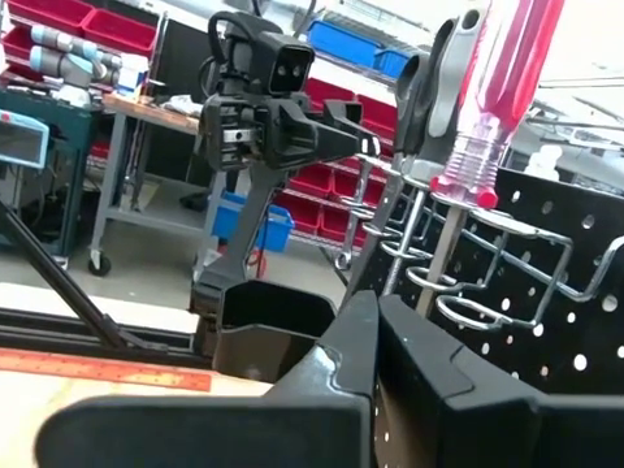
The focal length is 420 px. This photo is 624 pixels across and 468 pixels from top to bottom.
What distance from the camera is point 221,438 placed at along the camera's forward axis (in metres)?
0.035

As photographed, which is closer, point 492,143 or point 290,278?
point 492,143

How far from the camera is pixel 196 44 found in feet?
12.714

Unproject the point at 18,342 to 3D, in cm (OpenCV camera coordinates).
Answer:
(-41.4, 15.4, 60.8)

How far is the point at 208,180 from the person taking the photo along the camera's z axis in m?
3.588

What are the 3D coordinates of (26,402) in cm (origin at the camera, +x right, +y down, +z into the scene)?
(-34.7, 20.5, 52.4)

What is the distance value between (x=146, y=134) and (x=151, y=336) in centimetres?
240.2

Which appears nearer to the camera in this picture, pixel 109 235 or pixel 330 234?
pixel 109 235

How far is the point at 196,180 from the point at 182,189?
24.6 centimetres

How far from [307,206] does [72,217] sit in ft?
5.868

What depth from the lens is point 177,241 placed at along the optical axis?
3.195 metres

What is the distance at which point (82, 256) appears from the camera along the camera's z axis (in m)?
2.510

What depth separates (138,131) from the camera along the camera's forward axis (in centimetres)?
267.7

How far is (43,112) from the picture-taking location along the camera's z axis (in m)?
2.090

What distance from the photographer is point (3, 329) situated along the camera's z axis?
0.618m

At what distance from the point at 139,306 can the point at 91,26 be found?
370.1cm
